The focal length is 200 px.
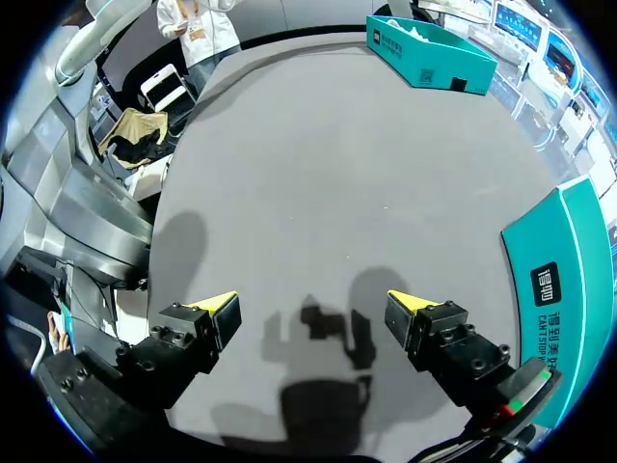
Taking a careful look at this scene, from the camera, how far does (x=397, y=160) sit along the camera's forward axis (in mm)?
303

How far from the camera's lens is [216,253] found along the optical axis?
27.9cm

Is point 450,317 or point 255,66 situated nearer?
point 450,317

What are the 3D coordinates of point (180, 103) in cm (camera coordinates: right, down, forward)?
(-122.1, -109.2, 136.3)

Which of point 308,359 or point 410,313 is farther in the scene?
point 308,359

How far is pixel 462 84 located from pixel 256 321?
0.713m

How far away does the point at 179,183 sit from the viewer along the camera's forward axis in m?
0.353

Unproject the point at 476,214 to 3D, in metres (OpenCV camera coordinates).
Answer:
(0.257, -0.011, 0.245)

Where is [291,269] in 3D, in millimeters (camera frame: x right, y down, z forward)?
(-27, 61, 256)

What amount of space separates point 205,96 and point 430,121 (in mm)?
647

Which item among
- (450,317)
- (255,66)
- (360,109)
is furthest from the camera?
(255,66)

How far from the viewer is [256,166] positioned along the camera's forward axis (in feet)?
1.101

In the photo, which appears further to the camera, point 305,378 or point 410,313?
point 305,378

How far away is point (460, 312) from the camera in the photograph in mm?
63

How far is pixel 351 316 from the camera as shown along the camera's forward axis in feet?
0.727

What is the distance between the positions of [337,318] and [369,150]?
0.260 metres

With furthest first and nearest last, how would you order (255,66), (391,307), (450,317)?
(255,66), (391,307), (450,317)

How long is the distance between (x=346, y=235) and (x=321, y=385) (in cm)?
19.7

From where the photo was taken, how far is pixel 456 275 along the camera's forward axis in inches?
8.59

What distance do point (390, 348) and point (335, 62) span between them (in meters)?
0.702

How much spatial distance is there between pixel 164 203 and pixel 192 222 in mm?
111

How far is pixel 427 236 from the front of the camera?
0.247 metres

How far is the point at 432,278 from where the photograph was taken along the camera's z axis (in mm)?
224
